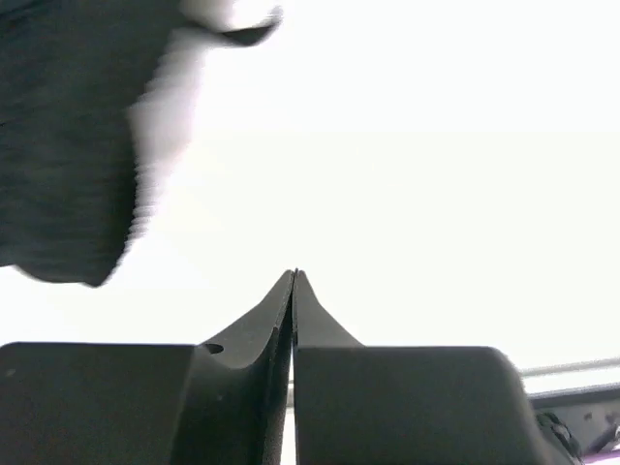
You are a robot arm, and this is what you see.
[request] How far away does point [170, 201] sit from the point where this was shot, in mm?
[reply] The camera is 143 mm from point [170, 201].
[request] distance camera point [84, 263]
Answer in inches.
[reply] Somewhere near 5.2 in.
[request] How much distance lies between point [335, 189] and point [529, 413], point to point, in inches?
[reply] roughly 4.9 in
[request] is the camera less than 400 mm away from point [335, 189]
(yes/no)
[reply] yes
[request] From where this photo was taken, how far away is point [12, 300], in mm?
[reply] Somewhere near 159 mm.
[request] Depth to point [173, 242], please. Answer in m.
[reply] 0.153 m or so.
